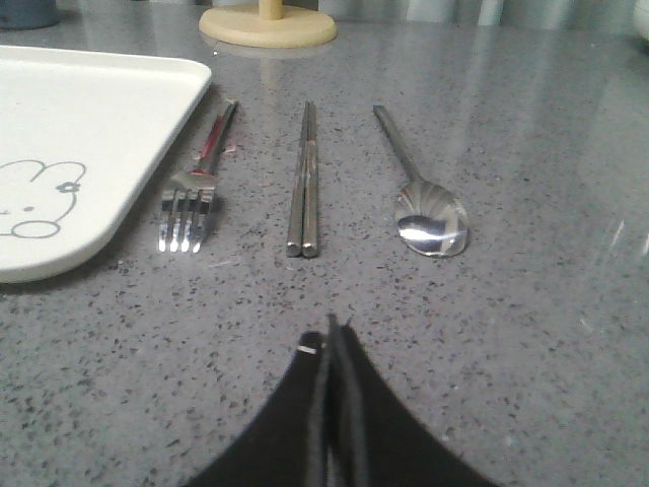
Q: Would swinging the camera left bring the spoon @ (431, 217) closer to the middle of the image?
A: No
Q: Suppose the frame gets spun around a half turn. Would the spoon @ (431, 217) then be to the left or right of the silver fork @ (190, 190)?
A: Left
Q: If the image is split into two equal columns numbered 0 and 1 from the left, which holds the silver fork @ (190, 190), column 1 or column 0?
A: Column 0
